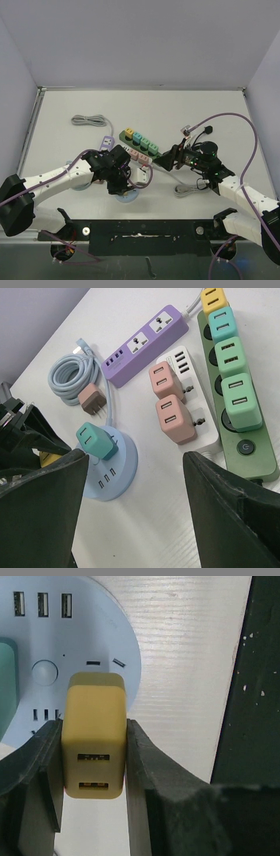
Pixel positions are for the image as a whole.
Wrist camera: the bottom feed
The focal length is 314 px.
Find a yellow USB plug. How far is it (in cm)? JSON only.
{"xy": [95, 734], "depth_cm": 11.8}
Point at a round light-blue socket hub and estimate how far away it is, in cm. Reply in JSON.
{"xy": [98, 621], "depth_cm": 16.2}
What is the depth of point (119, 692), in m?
0.134
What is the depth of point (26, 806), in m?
0.067
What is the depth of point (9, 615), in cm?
15.8
